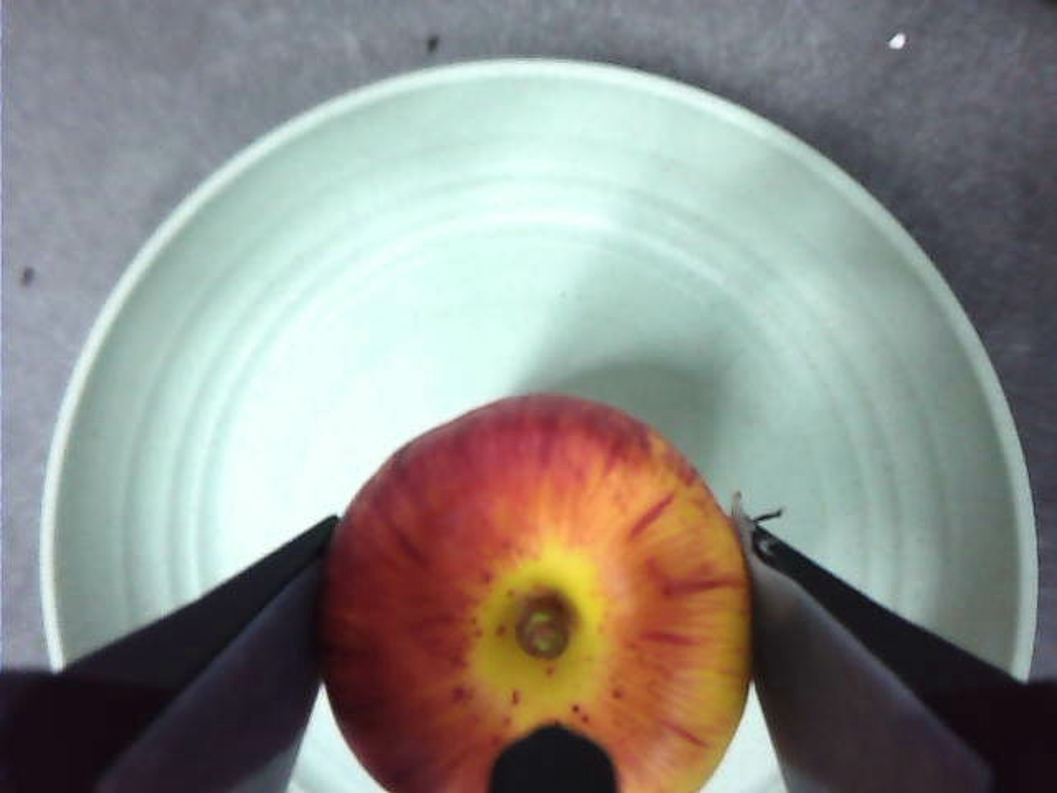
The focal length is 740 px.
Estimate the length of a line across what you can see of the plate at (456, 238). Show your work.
Real span ≈ 18.6 cm
Edge pixels: (80, 360), (991, 369)
Span in the image = √((991 - 80)² + (369 - 360)²) = 911 px
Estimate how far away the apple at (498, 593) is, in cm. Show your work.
Real span ≈ 6.2 cm
Edge pixels: (322, 593), (748, 593)
Span in the image = 748 - 322 = 426 px
Depth = focal length · real span / span in the image = 740 · 6.2 / 426 = 10.8 cm
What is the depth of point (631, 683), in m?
0.099
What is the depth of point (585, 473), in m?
0.104
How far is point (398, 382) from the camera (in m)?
0.177
